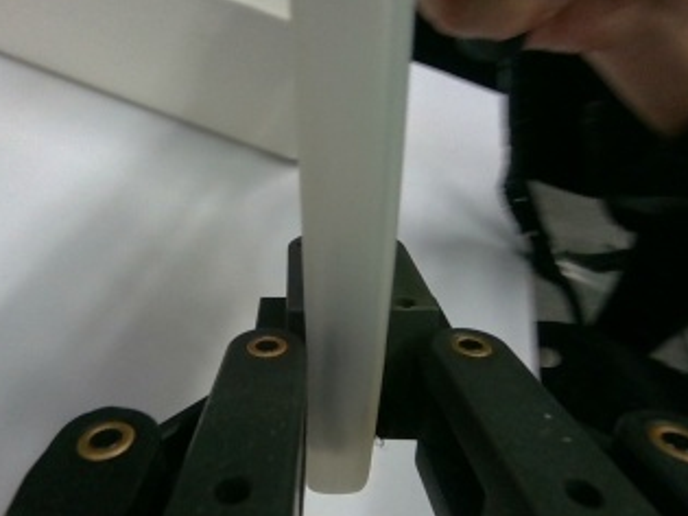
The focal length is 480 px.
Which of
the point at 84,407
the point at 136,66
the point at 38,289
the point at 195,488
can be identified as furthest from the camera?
the point at 136,66

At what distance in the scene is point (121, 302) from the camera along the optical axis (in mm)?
218

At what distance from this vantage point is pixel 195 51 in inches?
10.98

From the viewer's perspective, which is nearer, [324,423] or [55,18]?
[324,423]

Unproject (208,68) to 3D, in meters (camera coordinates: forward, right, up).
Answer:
(0.285, -0.084, 0.117)

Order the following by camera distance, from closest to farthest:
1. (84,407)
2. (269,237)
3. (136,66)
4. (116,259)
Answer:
(84,407) → (116,259) → (269,237) → (136,66)

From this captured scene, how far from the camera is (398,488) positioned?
203 mm

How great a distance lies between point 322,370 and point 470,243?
262mm

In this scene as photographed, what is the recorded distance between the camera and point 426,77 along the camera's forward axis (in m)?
0.478

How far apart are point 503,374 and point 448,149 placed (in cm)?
34.9

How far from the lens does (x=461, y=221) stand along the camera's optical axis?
1.102 ft

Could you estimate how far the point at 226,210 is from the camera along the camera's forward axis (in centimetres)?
27.9

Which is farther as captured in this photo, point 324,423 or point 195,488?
point 324,423

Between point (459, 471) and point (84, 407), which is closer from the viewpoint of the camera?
point (459, 471)

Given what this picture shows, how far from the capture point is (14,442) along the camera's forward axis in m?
0.166

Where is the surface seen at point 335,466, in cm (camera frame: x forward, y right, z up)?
(8.7, -0.2, -3.8)

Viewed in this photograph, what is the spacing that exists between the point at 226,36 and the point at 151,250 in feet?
0.429

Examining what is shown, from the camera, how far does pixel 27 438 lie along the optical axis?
0.168 meters

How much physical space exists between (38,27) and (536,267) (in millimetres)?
363

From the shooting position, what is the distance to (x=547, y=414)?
6.3 cm

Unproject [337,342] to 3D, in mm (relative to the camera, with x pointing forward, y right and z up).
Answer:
(74, -1, -13)

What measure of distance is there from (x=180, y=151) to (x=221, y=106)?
0.133 feet

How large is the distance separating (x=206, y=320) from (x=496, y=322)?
164mm
